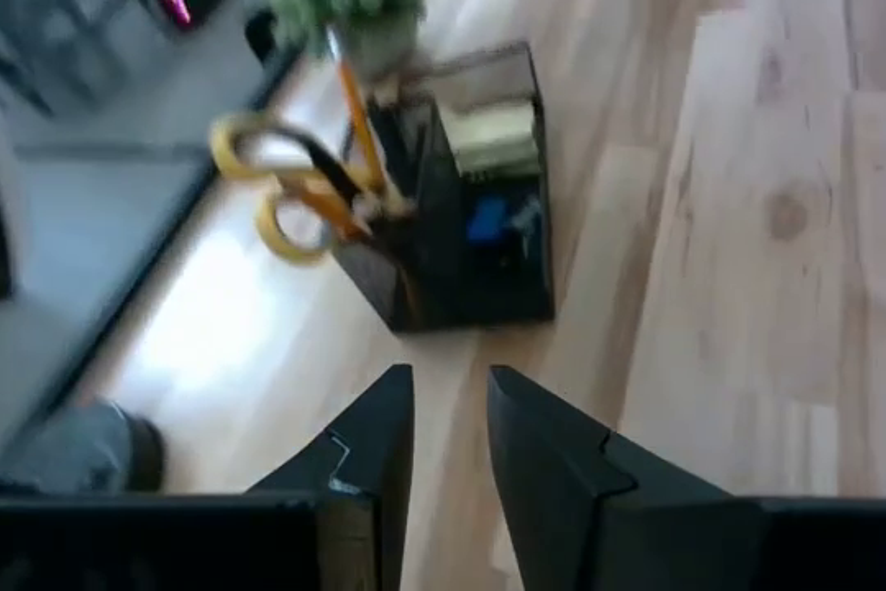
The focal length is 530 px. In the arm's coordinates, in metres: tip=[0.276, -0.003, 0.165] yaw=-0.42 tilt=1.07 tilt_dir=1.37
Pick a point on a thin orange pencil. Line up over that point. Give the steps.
Thin orange pencil: at (358, 115)
Going straight down, the gripper lands at: (583, 570)
Offset right in the picture ≈ -0.064 m
Offset up in the picture ≈ 0.218 m
Picture right, in the arm's axes = (cos(yaw), sin(yaw)) = (cos(-0.42), sin(-0.42)) = (0.913, -0.408)
Picture up, in the arm's axes = (-sin(yaw), cos(yaw)) = (0.408, 0.913)
Move = offset right * picture right + offset up * picture up = -0.064 * (0.913, -0.408) + 0.218 * (0.408, 0.913) = (0.031, 0.225) m
Goal = tip + move = (0.276, -0.003) + (0.031, 0.225) = (0.307, 0.222) m
Length of the move = sqrt(0.031^2 + 0.225^2) = 0.227 m
Lined up before moving (within 0.02 m)? 0.227 >= 0.02, so no
